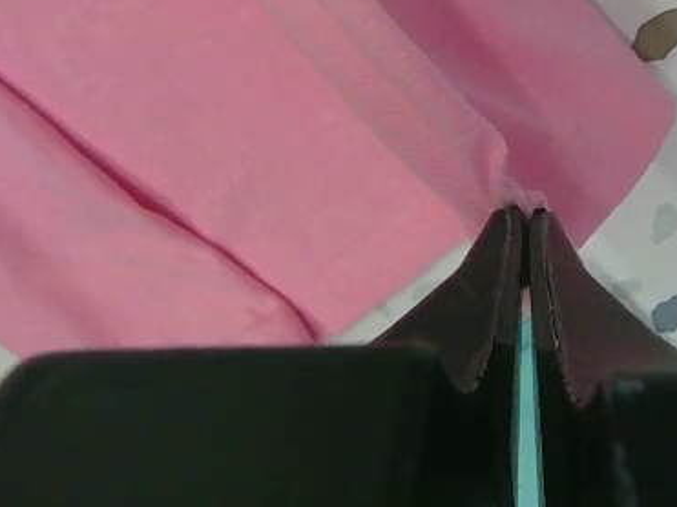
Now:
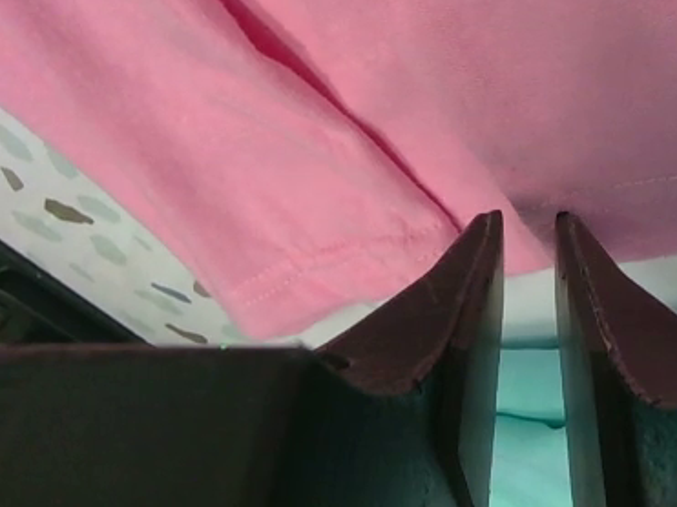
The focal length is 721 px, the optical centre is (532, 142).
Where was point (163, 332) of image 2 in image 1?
out of view
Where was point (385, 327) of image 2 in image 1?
on the gripper
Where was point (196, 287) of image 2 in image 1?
hidden
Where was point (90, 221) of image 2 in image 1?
hidden
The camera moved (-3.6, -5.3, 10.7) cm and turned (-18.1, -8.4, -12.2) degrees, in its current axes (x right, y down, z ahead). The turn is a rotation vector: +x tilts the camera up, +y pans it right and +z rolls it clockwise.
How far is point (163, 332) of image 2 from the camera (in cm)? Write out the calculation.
Same point in image 1: out of view, so can't triangulate
Estimated depth ~ 29.8 cm
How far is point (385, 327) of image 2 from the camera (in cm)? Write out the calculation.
Same point in image 1: it moves with the camera, so can't triangulate
Estimated depth ~ 8.6 cm
